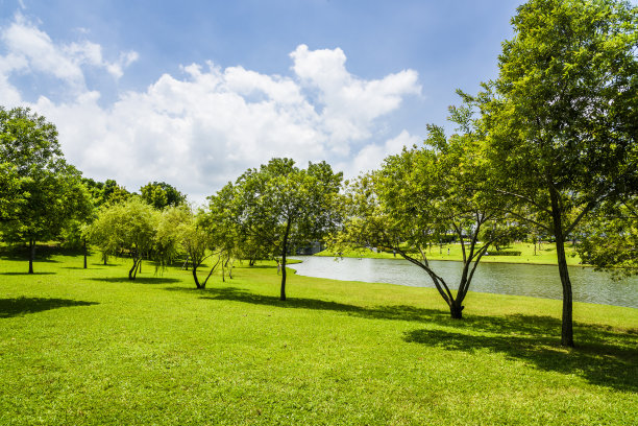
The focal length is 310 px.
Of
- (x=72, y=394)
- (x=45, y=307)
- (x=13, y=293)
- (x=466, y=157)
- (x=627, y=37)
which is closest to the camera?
(x=72, y=394)

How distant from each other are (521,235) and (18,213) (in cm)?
3350

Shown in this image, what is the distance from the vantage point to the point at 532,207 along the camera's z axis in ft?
59.6

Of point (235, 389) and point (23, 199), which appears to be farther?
point (23, 199)

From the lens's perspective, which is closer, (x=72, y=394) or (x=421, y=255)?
(x=72, y=394)

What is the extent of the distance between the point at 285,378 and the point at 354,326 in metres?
8.75

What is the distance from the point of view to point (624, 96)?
456 inches

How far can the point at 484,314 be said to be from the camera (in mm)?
26141

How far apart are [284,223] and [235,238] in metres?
5.22

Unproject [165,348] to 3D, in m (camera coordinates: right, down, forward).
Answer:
(-6.05, 5.32, 12.28)

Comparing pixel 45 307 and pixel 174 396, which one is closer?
pixel 174 396

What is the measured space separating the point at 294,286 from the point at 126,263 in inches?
1894

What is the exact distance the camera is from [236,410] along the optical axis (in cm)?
790

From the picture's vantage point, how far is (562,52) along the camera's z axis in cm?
1273

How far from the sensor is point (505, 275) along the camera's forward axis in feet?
219

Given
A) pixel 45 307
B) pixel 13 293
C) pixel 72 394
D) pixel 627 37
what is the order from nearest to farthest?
pixel 72 394, pixel 627 37, pixel 45 307, pixel 13 293

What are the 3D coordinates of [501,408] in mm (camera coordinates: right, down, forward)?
(4935, 5273, 8414)

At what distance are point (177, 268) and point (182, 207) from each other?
3690 cm

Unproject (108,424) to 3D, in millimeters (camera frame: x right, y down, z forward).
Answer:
(-4856, 4880, 7211)

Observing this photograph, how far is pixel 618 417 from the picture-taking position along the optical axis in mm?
8016

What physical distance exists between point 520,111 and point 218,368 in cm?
1511

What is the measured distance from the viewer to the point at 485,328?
20.0m

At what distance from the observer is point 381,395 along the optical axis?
8.94 m
